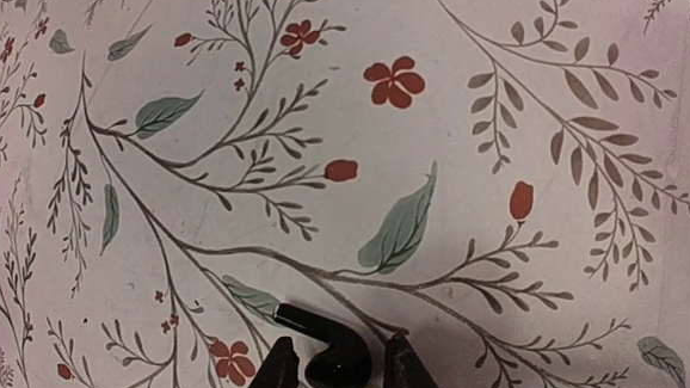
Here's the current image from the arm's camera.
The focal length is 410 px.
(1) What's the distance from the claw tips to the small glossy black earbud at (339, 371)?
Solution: 0.8 centimeters.
